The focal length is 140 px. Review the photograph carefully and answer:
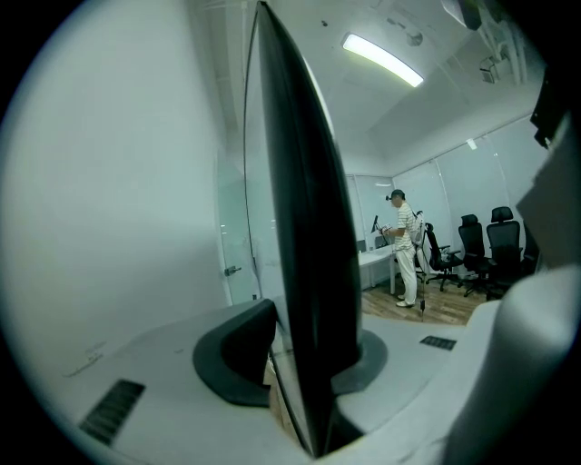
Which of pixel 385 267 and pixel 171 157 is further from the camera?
pixel 385 267

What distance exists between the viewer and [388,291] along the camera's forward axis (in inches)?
81.00

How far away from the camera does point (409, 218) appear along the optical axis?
1.397 meters

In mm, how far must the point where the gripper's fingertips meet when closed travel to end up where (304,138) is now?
110

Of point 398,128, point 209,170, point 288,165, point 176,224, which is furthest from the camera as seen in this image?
point 398,128

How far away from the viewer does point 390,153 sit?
2.461m

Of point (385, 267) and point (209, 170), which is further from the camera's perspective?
point (385, 267)

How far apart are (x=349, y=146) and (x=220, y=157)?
8.027ft

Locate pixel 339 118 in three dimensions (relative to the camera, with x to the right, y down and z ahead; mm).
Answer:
(993, -2265, 2189)

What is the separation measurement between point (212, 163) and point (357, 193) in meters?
2.416

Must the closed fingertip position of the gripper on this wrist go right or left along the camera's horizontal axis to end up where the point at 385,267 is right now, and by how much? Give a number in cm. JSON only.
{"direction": "right", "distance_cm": 201.9}

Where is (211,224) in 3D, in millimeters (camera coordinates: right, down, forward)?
(-682, -60, 1099)

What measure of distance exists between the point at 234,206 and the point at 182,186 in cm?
95.9

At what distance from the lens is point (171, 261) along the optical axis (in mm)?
526

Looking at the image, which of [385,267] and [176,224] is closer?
[176,224]

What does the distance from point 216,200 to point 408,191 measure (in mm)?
3531

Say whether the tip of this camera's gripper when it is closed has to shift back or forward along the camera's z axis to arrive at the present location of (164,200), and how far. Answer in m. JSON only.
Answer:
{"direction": "forward", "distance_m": 0.407}

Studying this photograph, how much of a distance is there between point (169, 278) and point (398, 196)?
234.8cm

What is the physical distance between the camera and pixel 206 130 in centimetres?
103.1

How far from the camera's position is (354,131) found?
2.495 metres

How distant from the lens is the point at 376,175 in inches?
99.47

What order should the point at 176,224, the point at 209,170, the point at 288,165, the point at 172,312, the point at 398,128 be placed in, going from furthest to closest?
the point at 398,128
the point at 209,170
the point at 176,224
the point at 172,312
the point at 288,165

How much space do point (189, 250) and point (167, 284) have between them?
280 millimetres

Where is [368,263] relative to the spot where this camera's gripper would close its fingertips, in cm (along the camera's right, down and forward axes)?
(109.1, 39.7, 162.3)

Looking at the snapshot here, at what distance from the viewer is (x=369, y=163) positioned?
2521 mm

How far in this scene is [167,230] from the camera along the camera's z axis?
1.730ft

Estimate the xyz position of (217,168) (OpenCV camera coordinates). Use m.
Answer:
(-0.831, -0.731, 1.395)
